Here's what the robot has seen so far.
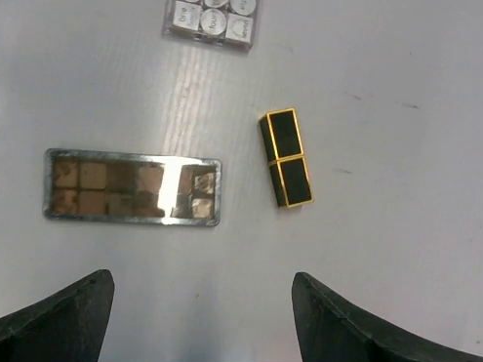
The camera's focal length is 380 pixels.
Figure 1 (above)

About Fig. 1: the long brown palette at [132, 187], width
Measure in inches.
2.0

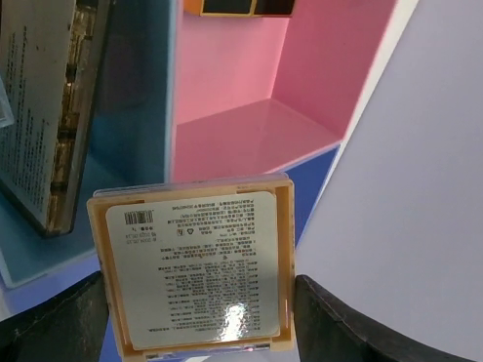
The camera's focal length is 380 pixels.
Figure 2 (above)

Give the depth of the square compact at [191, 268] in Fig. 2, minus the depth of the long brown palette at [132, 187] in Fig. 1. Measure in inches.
-6.0

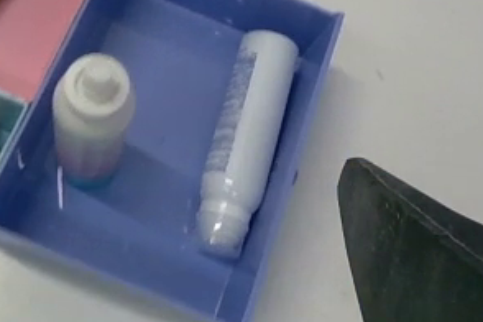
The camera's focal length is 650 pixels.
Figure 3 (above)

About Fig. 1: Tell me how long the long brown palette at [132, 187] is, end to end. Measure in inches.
5.2

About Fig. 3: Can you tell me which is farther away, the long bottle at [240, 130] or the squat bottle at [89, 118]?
long bottle

